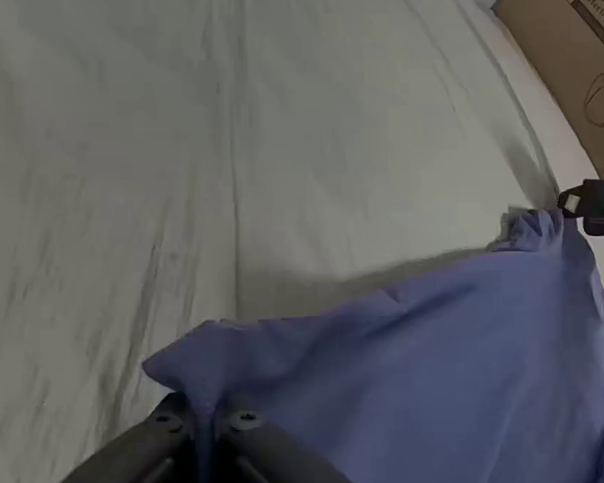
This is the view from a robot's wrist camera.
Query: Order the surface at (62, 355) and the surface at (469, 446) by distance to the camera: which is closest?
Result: the surface at (62, 355)
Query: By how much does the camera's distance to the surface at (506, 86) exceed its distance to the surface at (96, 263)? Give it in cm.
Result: 45.6 cm
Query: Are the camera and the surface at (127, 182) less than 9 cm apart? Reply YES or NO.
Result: NO
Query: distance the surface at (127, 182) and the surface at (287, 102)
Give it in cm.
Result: 15.6 cm
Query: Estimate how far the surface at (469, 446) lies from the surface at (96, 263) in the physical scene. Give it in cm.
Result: 27.9 cm
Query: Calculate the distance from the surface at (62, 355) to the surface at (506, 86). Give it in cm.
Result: 75.5 cm
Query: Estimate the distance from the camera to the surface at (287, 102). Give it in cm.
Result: 31.9 cm
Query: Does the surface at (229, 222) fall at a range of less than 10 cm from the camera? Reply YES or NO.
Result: NO
